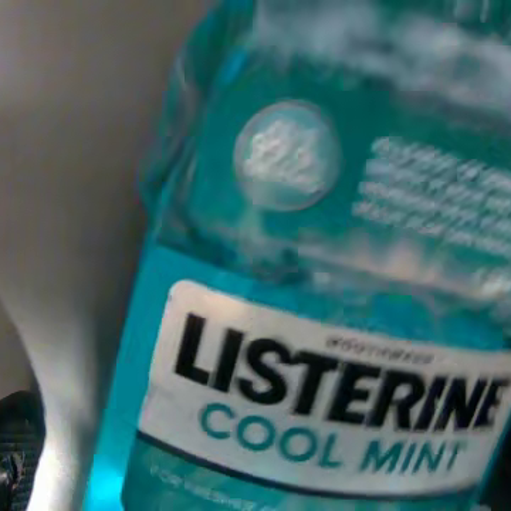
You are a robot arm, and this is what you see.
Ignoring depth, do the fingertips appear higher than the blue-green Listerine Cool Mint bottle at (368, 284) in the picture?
No
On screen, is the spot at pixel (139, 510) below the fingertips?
Yes
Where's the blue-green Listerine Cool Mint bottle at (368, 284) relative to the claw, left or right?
Right
